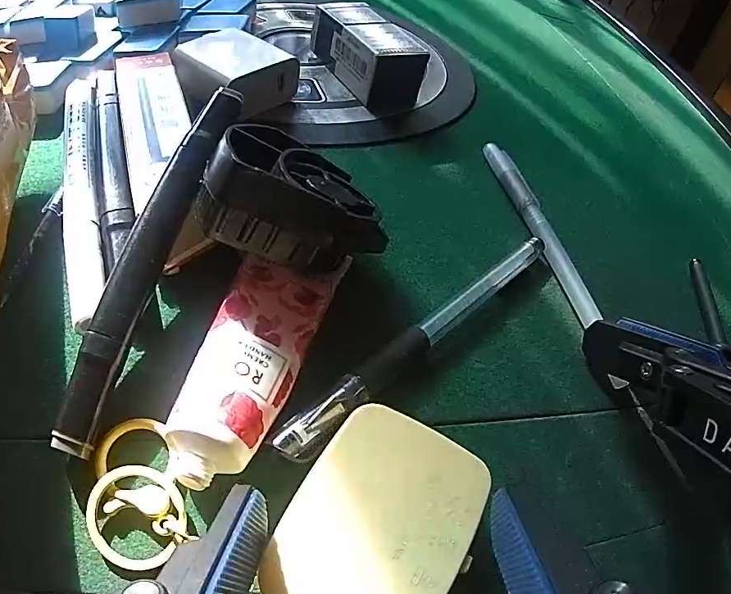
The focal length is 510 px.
### dist the surface at (x=239, y=352) to the surface at (x=406, y=428)? I need it in cm.
5.2 cm

### Find the distance between the surface at (x=239, y=352) and the camera. I need it in cm.
14.2 cm

### Please report the distance between the lens and the surface at (x=403, y=569). I need it in cm.
10.6 cm

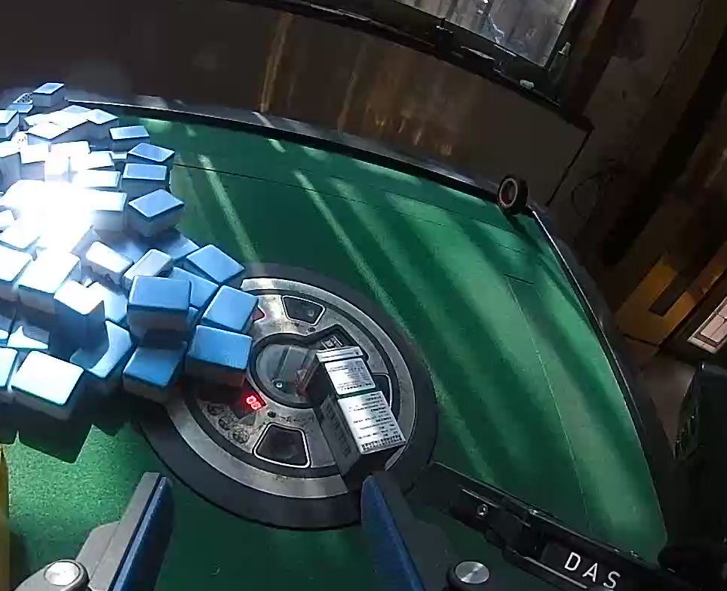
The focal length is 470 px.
### dist the surface at (x=314, y=274) to the surface at (x=99, y=38)? I need it in cm.
109.2 cm

### Find the distance between the surface at (x=573, y=488) and the camera. I need it in cm.
35.6 cm

### Please report the distance between the lens and the surface at (x=293, y=487). I need it in cm.
26.5 cm

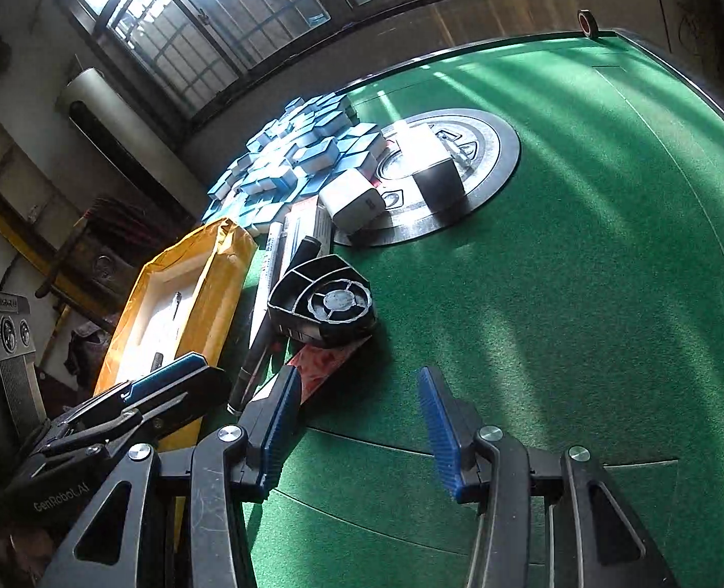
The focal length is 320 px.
### dist the surface at (x=332, y=412) to the surface at (x=192, y=262)? I need it in cm.
27.8 cm

### Find the distance between the surface at (x=424, y=27) and the camera. I need it in cm.
87.8 cm

### Please report the distance between the lens and the surface at (x=332, y=412). I need it in cm.
18.2 cm

